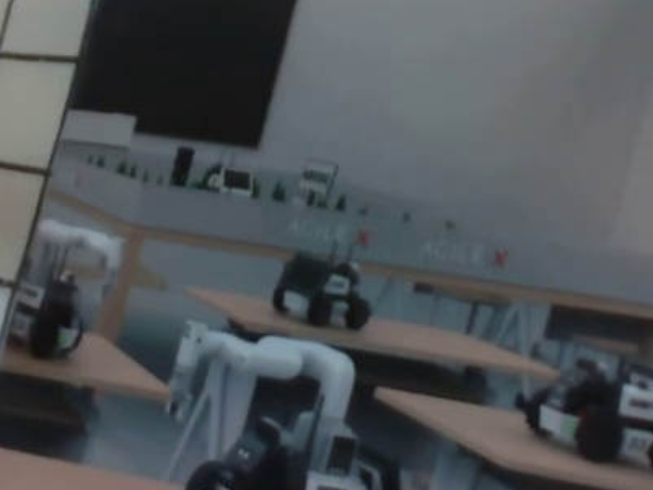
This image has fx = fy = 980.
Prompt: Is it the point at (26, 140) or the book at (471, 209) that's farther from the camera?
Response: The point at (26, 140) is further.

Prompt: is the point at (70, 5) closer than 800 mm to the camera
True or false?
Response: true

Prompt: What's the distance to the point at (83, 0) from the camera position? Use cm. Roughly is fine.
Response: About 35 cm.

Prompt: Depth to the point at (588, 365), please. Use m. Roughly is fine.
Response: 0.23 m from the camera.

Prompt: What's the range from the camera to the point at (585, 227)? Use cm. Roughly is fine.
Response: That's 24 cm.

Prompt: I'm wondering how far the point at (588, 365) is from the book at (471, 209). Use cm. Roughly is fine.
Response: Estimated: 5 cm.

